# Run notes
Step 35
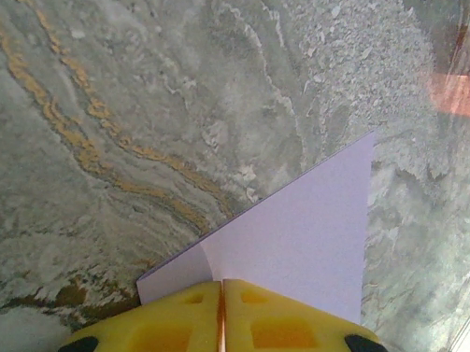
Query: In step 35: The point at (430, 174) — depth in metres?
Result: Its depth is about 0.197 meters.
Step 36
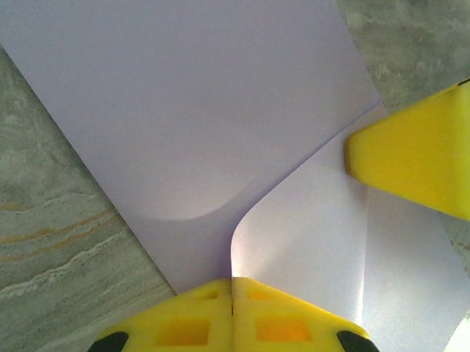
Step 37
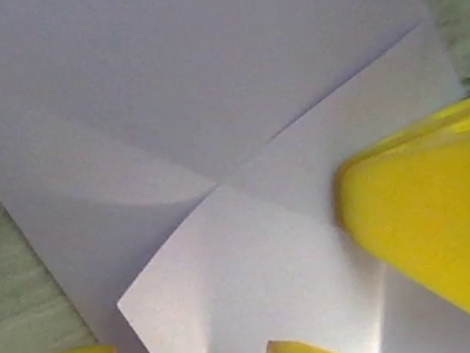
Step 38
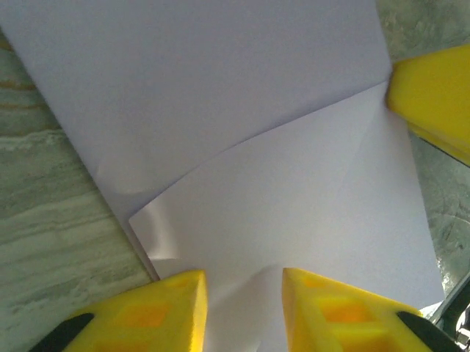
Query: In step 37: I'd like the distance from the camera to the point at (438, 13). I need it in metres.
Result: Roughly 0.139 meters.
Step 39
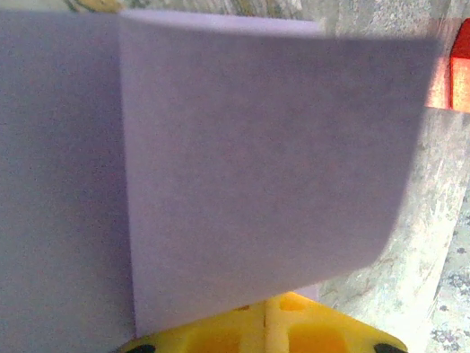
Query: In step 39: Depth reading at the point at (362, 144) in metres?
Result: Estimated at 0.061 meters.
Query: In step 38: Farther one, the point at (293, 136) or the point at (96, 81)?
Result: The point at (293, 136) is deeper.
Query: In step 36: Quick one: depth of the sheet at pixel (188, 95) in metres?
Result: 0.092 meters or so.
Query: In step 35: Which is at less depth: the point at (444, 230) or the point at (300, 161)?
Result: The point at (300, 161).
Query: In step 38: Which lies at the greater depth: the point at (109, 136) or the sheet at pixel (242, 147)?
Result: The sheet at pixel (242, 147) is the more distant one.
